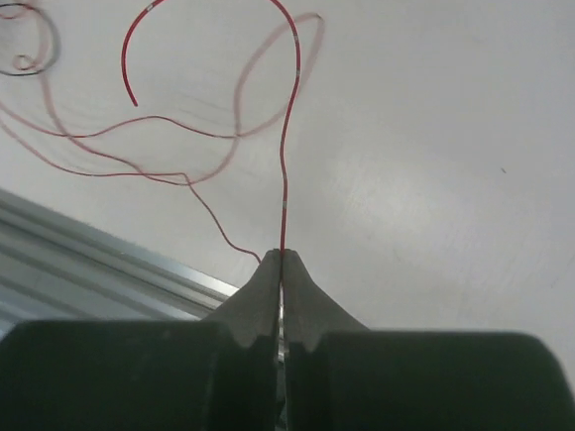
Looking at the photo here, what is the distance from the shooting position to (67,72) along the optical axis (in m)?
0.33

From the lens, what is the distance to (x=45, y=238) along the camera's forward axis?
357mm

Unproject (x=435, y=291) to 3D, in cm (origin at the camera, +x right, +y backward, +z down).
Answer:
(13.7, -35.6, 7.0)

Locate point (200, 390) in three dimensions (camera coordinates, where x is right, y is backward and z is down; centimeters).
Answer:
(-0.7, -3.1, 1.4)

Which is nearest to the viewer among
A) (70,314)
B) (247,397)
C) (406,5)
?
(247,397)

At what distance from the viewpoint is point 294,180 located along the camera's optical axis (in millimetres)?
341

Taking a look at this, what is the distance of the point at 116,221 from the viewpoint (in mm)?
351

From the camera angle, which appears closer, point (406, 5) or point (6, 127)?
point (406, 5)

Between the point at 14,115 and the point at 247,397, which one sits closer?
the point at 247,397

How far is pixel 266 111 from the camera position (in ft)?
1.09

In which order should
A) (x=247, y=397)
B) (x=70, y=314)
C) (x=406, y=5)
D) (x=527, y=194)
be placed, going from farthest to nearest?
(x=70, y=314) > (x=527, y=194) > (x=406, y=5) > (x=247, y=397)

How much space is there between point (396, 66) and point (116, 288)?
0.32 m

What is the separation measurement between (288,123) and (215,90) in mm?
70

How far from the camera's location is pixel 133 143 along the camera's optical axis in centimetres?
34.0

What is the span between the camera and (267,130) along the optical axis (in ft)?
1.10

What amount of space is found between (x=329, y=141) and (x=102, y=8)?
22.6 cm

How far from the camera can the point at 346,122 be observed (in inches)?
13.05

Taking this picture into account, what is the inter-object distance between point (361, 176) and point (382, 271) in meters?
0.09

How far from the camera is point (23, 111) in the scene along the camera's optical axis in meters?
0.34

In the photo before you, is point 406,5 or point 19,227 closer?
point 406,5

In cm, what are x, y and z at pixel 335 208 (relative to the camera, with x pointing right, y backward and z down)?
(4.3, -34.5, -0.7)

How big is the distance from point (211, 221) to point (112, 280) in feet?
0.37

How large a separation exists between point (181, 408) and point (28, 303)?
0.42 meters
